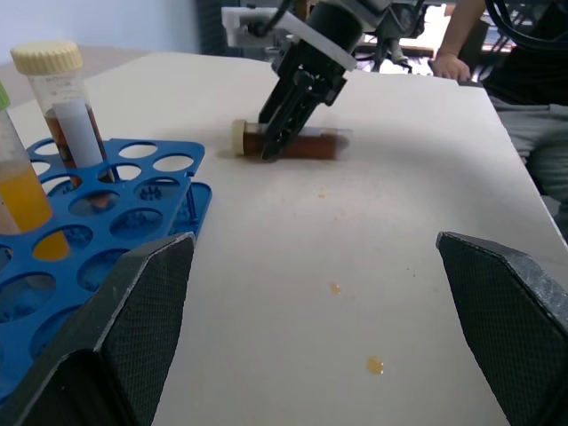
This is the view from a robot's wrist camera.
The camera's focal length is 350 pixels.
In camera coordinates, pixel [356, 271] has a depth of 21 cm.
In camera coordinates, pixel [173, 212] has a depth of 19 cm.
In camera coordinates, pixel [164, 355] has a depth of 8 cm.
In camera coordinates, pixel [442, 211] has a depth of 27 cm.
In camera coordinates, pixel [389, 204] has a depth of 27 cm.
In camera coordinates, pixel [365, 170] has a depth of 31 cm.
